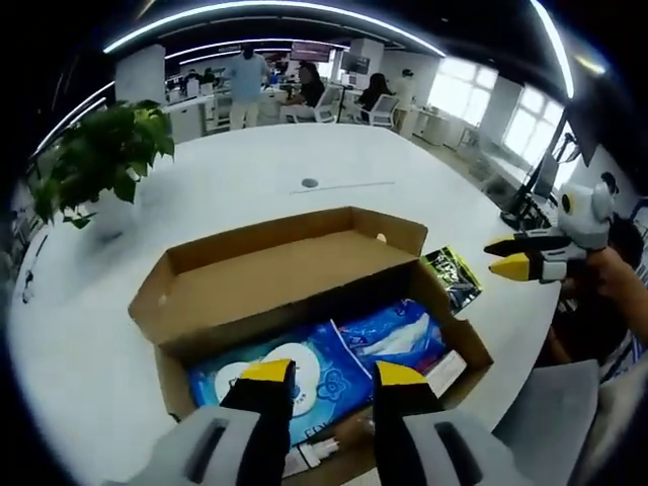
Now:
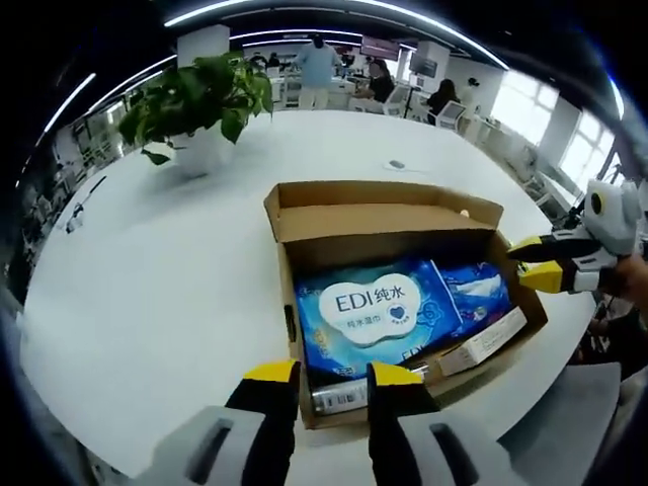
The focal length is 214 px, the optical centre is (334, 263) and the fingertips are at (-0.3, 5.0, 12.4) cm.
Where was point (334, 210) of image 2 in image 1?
[227, 269]
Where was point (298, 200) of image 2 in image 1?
[192, 263]
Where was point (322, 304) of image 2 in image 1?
[217, 388]
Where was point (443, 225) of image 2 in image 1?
[343, 279]
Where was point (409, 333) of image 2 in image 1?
[308, 411]
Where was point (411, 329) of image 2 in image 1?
[310, 407]
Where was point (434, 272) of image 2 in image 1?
[336, 336]
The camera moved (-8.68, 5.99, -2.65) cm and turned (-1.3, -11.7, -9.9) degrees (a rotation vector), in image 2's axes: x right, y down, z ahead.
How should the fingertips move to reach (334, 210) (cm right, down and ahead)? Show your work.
In image 1: (227, 269)
Lens distortion: too large to triangulate
Depth ≈ 29.9 cm
Right of the camera ≈ 0.1 cm
Down from the camera ≈ -7.6 cm
Offset = (right, down, depth) - fingertips = (0.1, -7.6, 29.9) - (-0.3, 5.0, 12.4) = (0.4, -12.6, 17.5) cm
Between the fingers? no
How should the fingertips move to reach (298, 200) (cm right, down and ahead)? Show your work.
In image 1: (192, 263)
Lens distortion: too large to triangulate
Depth ≈ 31.3 cm
Right of the camera ≈ -5.5 cm
Down from the camera ≈ -9.5 cm
Offset = (right, down, depth) - fingertips = (-5.5, -9.5, 31.3) - (-0.3, 5.0, 12.4) = (-5.2, -14.5, 18.9) cm
Between the fingers? no
